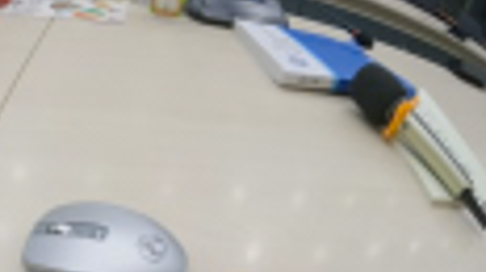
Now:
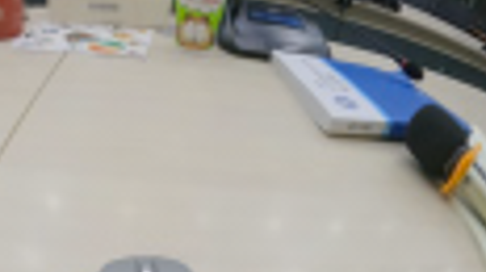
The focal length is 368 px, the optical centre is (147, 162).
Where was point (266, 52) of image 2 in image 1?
[229, 20]
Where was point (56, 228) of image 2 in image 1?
[63, 148]
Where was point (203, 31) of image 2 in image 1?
[174, 1]
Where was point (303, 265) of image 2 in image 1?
[261, 177]
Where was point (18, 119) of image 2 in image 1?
[19, 70]
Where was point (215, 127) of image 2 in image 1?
[186, 78]
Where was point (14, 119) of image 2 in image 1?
[16, 70]
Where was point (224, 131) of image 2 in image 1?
[193, 81]
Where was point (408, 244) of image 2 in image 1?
[351, 171]
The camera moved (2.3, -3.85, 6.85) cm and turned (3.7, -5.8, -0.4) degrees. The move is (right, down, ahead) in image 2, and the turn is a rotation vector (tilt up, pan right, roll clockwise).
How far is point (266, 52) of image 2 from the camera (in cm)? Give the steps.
In image 1: (229, 20)
Lens distortion: too large to triangulate
Depth ≈ 53.5 cm
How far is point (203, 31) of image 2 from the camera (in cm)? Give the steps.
In image 1: (174, 1)
Lens distortion: too large to triangulate
Depth ≈ 50.6 cm
